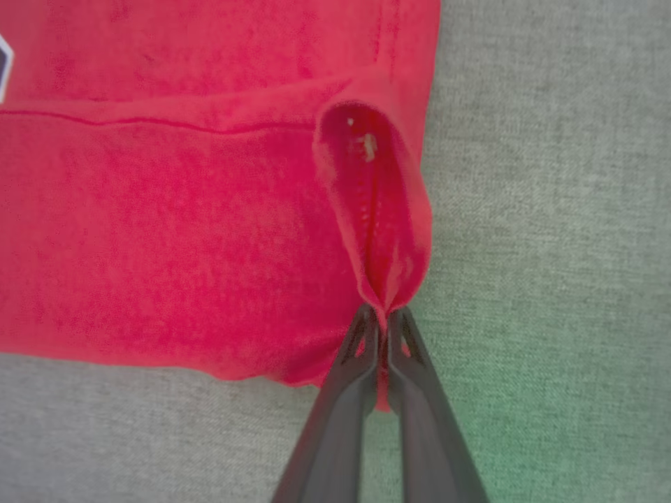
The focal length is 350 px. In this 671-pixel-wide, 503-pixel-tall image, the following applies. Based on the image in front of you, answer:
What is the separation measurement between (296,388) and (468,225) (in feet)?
0.24

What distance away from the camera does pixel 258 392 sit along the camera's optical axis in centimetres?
10.9

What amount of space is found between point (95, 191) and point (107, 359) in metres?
0.05

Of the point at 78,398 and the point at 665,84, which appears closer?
the point at 665,84

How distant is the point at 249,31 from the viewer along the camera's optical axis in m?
0.11

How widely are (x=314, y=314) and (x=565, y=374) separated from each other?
7.7cm

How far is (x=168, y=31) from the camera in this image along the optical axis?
0.12 m

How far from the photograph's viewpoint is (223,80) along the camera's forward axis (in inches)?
4.44

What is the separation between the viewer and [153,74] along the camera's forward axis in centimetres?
11.7

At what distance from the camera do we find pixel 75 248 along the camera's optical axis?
11.9cm

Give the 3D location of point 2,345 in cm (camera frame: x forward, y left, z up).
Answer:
(12.6, 11.4, -3.3)

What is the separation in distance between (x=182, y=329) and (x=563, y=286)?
11.6 centimetres

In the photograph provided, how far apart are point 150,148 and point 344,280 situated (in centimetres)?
7.1

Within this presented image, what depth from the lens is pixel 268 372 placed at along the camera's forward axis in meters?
0.11

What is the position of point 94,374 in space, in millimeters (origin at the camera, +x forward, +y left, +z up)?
(121, 80, -41)

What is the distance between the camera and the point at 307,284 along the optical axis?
0.343ft

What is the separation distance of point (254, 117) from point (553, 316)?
0.10 m

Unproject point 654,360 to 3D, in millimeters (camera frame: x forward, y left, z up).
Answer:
(87, -94, -32)

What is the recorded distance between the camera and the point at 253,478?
0.11 metres
